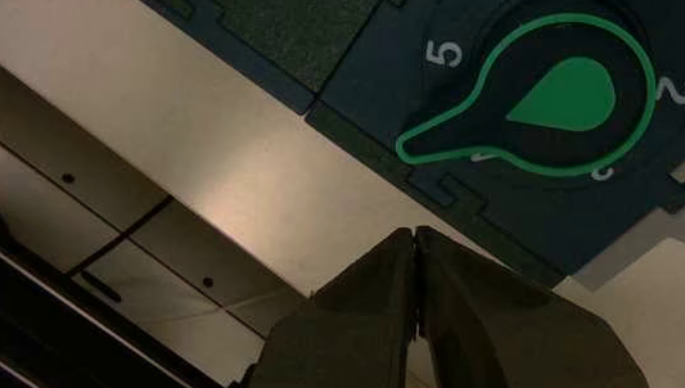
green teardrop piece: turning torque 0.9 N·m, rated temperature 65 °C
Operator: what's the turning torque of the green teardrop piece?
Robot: Its turning torque is 0.9 N·m.
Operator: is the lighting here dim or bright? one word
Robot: Dim
Operator: From the viewpoint of this shot, is pixel (216, 99) under 70 cm away? Yes or no?
Robot: Yes
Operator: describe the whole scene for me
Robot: The gripper's dark jaws point up from the bottom edge, over a pale metallic strip. At the upper right is a dark panel with pale numbers and a teardrop-shaped green and dark piece on it. The lower left has pale panels with dark gaps and small dark holes.
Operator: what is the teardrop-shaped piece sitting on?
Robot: It's on a dark panel marked with pale numbers.
